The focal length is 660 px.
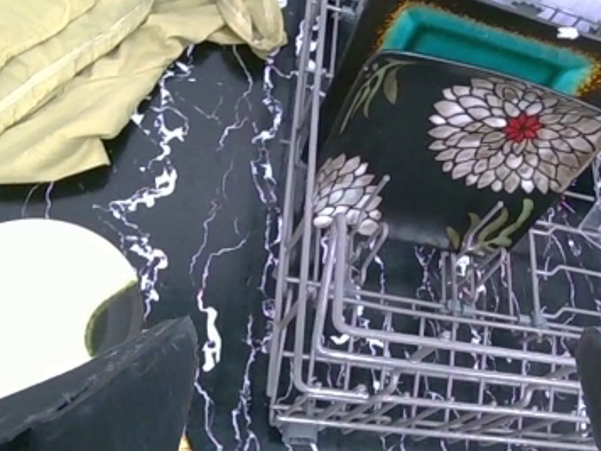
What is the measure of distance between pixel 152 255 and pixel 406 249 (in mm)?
227

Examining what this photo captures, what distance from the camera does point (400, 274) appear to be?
60.6cm

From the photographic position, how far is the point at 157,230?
57.2 centimetres

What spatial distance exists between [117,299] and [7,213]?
0.111m

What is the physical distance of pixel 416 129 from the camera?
0.480m

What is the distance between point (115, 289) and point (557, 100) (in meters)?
0.358

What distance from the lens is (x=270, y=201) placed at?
60.9cm

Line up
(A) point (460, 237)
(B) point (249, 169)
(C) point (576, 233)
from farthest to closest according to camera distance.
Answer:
(C) point (576, 233) > (B) point (249, 169) > (A) point (460, 237)

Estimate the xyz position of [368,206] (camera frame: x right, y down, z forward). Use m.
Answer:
(0.056, -0.015, 0.532)

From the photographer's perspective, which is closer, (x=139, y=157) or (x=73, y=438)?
(x=73, y=438)

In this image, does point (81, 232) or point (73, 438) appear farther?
point (81, 232)

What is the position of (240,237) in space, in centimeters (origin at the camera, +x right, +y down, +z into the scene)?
(-5.0, 1.1, 58.7)

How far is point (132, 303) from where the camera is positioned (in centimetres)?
53.3

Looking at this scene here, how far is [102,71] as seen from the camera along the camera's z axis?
60.0 cm

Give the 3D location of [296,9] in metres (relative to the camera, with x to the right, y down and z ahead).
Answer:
(-0.002, -0.231, 0.722)

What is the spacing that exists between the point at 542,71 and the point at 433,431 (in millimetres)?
296

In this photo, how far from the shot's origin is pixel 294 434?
51.8cm

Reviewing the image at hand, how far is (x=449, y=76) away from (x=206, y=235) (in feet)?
0.833

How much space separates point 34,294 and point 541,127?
15.63 inches

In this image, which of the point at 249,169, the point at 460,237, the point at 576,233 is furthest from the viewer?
the point at 576,233

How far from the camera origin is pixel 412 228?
1.854 feet

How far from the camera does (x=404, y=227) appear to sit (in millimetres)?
566
